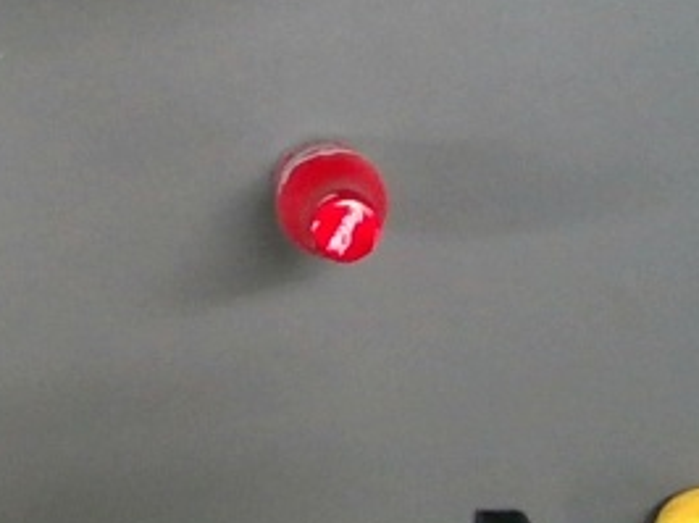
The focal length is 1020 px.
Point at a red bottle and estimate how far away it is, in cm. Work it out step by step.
Location: (329, 193)
Endpoints: (277, 202), (387, 202)
Apparent size = 387 − 277 = 110 px
True size ≈ 5.5 cm
Distance = focal length × true size / apparent size = 1020 × 5.5 / 110 = 51.0 cm
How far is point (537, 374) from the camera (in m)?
0.601
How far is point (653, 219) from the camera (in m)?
0.589
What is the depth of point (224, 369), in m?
0.602
